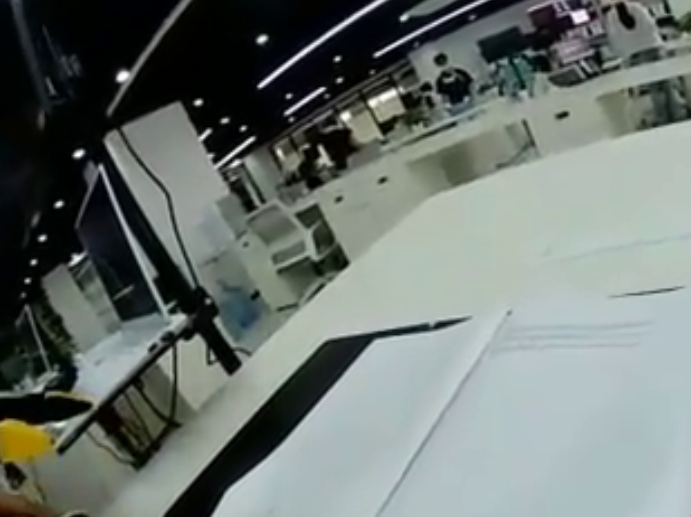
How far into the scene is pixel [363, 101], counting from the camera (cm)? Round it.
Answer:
Approximately 581 cm.
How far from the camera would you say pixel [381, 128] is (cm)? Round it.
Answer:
Approximately 574 cm.
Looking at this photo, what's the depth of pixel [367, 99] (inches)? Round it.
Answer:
Approximately 229 in.
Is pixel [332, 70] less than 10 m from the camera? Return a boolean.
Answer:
True
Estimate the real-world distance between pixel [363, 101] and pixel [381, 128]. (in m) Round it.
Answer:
Approximately 0.45 m.
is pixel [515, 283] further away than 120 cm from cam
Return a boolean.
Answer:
False
